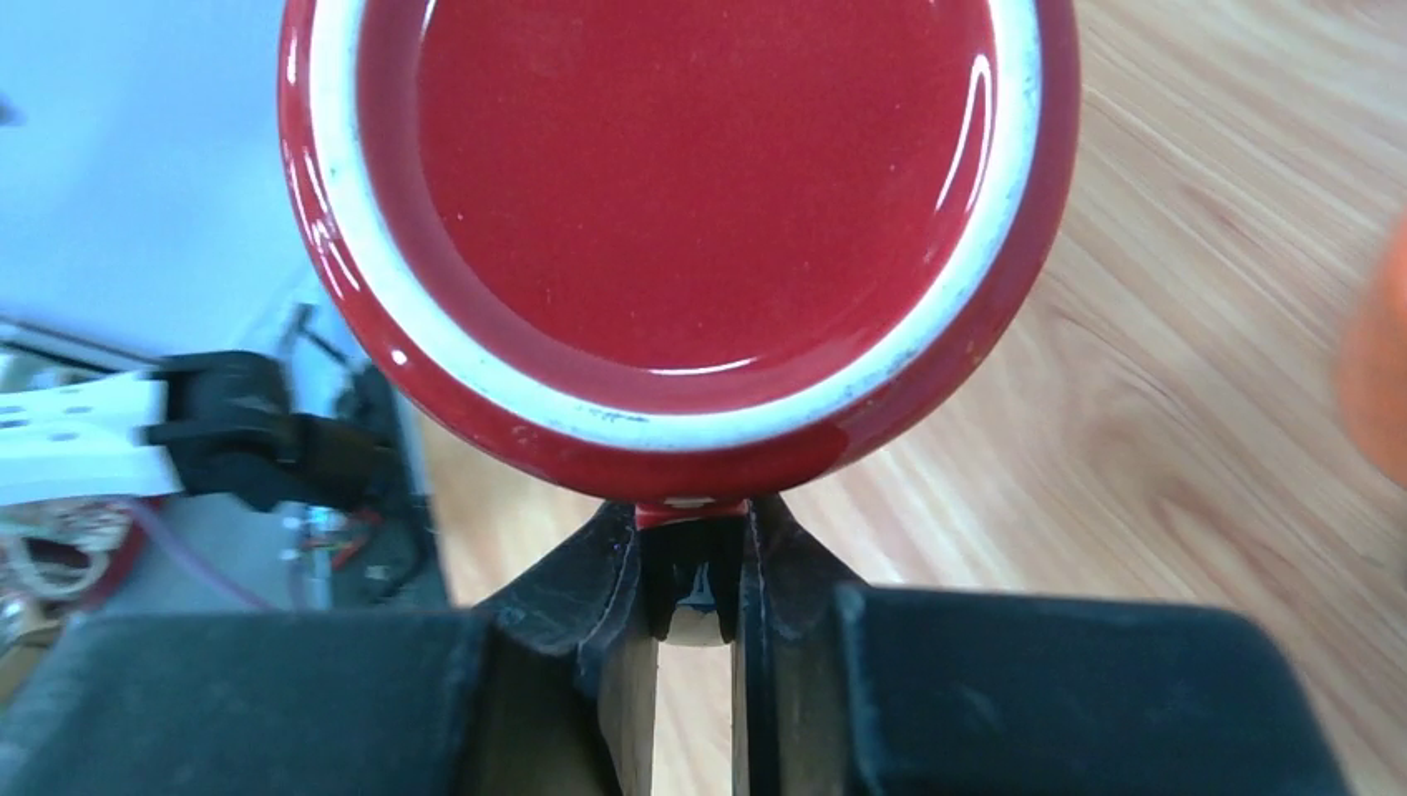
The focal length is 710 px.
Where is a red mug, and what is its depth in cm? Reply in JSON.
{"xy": [681, 216], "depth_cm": 10.2}
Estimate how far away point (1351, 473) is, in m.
0.23
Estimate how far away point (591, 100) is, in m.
0.10
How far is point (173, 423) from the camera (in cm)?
41.2
